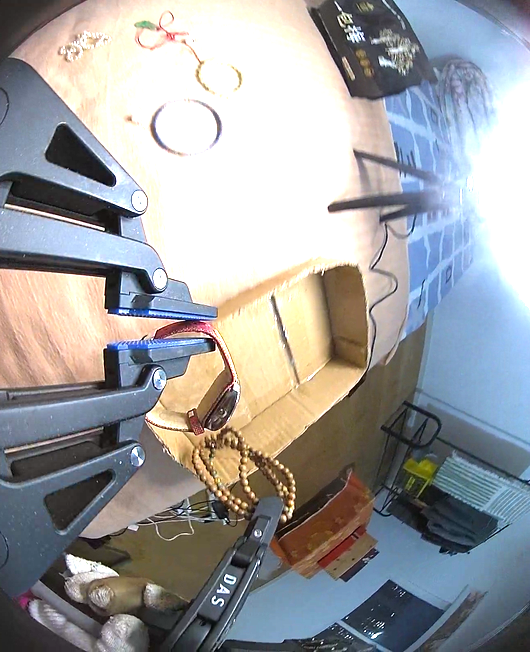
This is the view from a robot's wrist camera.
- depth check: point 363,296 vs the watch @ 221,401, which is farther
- point 363,296
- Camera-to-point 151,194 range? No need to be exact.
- 17 centimetres
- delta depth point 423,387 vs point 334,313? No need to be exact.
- 141 centimetres
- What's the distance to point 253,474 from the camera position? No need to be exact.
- 86 centimetres
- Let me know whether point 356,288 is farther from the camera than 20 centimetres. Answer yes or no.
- yes
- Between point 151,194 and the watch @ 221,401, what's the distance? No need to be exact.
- 18 centimetres
